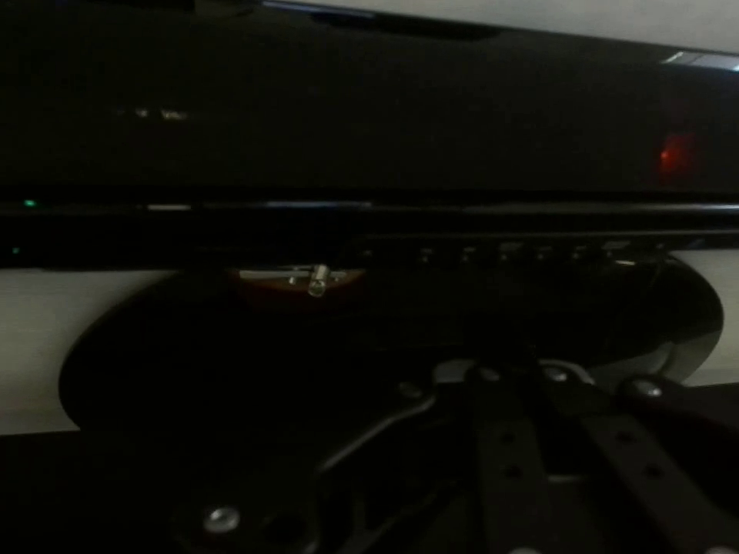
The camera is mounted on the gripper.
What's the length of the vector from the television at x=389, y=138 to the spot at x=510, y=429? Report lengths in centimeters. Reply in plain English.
From the television at x=389, y=138 to the spot at x=510, y=429 it is 9.7cm.
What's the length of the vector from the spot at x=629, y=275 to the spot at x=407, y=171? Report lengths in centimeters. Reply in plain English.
From the spot at x=629, y=275 to the spot at x=407, y=171 it is 21.7cm.
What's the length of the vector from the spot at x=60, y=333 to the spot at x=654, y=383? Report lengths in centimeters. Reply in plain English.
From the spot at x=60, y=333 to the spot at x=654, y=383 it is 24.9cm.
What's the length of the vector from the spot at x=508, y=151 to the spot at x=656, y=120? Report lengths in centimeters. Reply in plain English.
From the spot at x=508, y=151 to the spot at x=656, y=120 it is 6.4cm.
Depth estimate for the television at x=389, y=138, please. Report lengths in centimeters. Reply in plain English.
The camera is separated from the television at x=389, y=138 by 16.5cm.
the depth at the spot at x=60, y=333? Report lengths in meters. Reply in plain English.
Along the camera's viewing axis, the spot at x=60, y=333 is 0.264m out.
